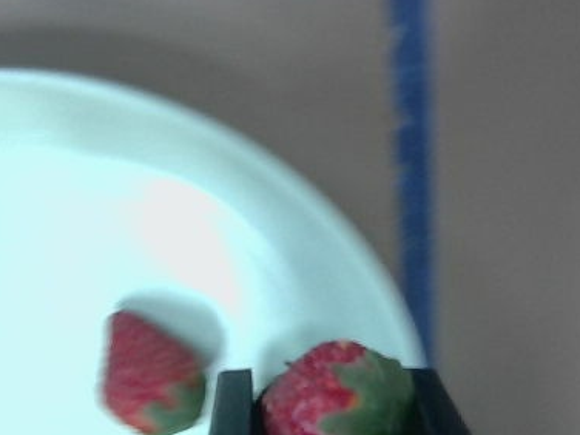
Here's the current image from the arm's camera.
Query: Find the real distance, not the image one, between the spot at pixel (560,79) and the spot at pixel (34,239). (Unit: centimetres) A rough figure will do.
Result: 15
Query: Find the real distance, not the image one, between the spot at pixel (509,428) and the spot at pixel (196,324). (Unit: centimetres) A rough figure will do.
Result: 11
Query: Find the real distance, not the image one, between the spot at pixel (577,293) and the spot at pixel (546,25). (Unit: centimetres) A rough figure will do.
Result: 8
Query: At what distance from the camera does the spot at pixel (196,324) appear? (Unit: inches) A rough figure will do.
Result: 8
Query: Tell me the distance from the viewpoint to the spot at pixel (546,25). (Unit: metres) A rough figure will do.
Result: 0.17
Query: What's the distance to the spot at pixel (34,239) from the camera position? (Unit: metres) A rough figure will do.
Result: 0.21
